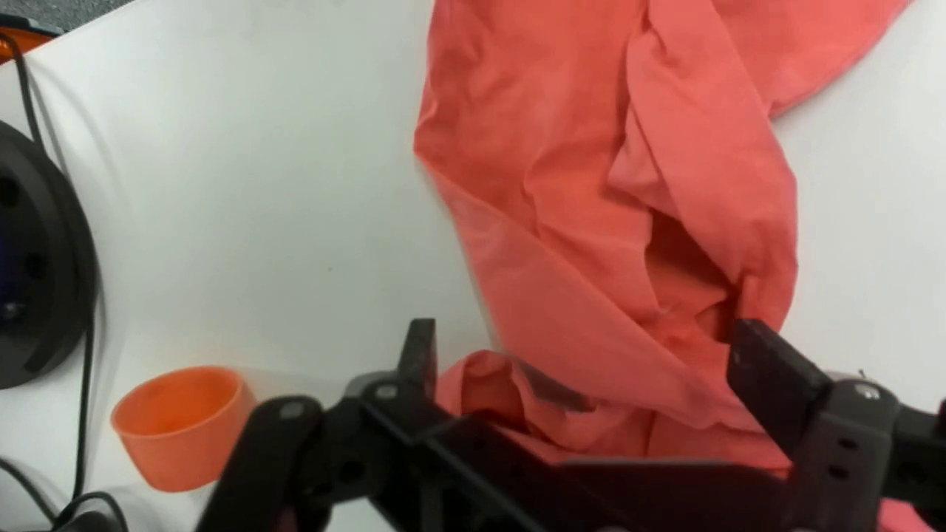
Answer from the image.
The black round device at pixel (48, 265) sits 28.6 centimeters from the camera.
